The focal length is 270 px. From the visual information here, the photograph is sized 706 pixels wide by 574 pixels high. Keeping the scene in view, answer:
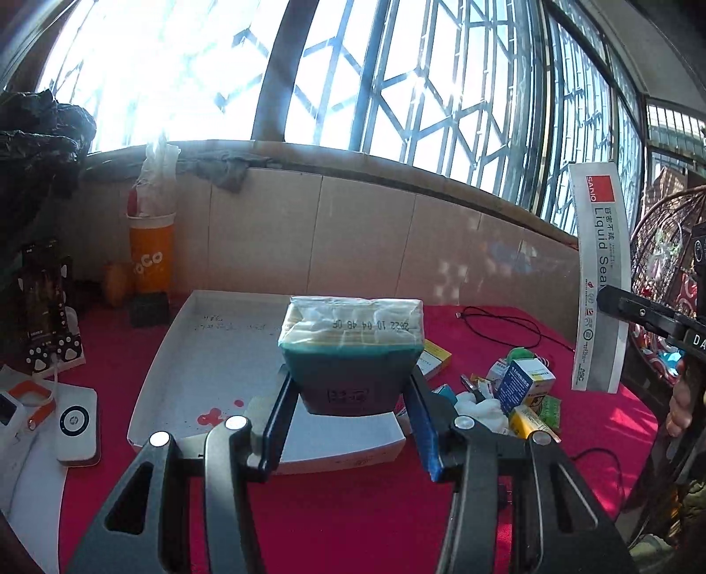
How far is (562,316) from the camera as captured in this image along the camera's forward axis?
0.937 meters

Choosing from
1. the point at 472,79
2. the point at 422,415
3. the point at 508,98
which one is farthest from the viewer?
the point at 508,98

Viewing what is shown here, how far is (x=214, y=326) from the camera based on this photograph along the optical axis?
394 mm

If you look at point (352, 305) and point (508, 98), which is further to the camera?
point (508, 98)

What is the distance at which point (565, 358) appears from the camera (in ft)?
1.567

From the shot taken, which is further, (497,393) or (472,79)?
(472,79)

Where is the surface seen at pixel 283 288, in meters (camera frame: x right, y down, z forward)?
(-0.130, -0.019, 0.523)

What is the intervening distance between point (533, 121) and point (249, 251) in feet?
3.439

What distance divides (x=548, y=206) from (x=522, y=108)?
426 mm

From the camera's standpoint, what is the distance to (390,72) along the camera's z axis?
57.8 centimetres

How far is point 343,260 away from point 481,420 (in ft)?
1.274

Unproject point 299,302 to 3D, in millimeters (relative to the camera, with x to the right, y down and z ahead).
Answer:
(-19, 1, 101)

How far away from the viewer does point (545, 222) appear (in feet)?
2.433

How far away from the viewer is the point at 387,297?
603mm

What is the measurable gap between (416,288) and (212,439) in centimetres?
58.7

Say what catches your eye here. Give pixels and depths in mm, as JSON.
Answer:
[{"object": "shallow white tray", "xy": [194, 353], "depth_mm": 326}, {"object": "red worktop", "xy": [353, 521], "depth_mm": 172}, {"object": "plastic-wrapped tissue pack", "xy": [353, 349], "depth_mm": 90}]

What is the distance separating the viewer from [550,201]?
2.853 feet

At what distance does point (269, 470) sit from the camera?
0.221 feet
